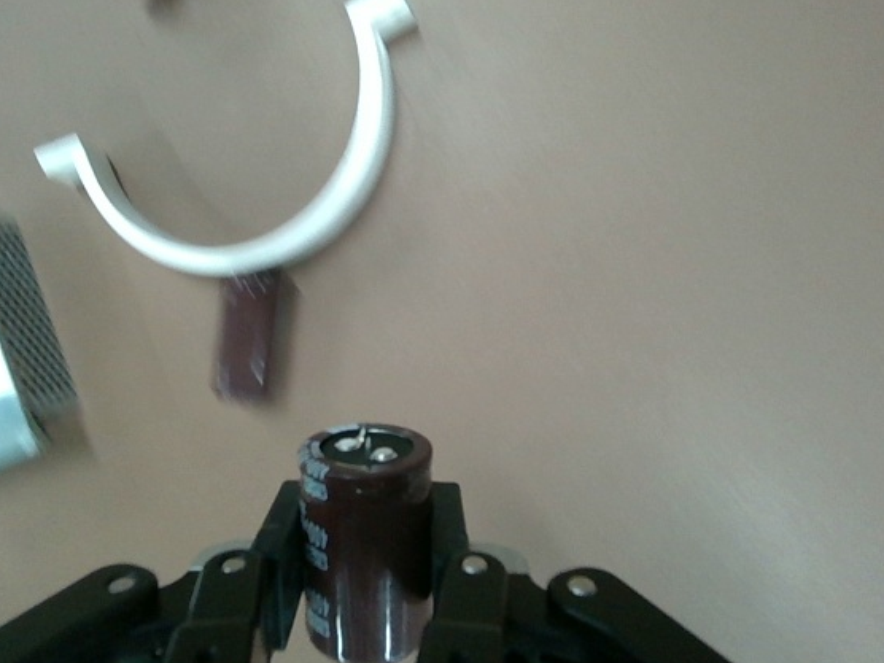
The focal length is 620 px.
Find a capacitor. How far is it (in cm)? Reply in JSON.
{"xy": [363, 538], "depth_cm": 12.5}
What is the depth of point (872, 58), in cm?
26.0
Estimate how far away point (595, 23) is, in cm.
27.8
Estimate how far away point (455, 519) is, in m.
0.140
